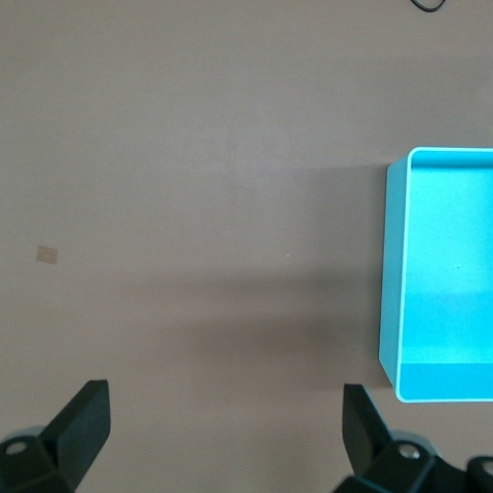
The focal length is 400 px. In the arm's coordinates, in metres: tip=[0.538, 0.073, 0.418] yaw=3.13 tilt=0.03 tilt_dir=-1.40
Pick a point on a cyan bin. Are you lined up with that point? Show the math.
Cyan bin: at (392, 308)
Spot straight below the gripper: (247, 264)
Error right in the image ~ 0.194 m
Error up in the image ~ -0.056 m
Image right, in the arm's axes = (cos(yaw), sin(yaw)) = (cos(3.13), sin(3.13)) = (-1.000, 0.012)
Image up, in the arm's axes = (-sin(yaw), cos(yaw)) = (-0.012, -1.000)
Move = error right * image right + error up * image up = 0.194 * (-1.000, 0.012) + (-0.056) * (-0.012, -1.000) = (-0.193, 0.058) m
New position = tip + move = (0.538, 0.073) + (-0.193, 0.058) = (0.345, 0.131) m
Distance to move = sqrt((-0.193)**2 + 0.058**2) = 0.202 m
Lined up (within 0.02 m)? 0.202 >= 0.02, so no
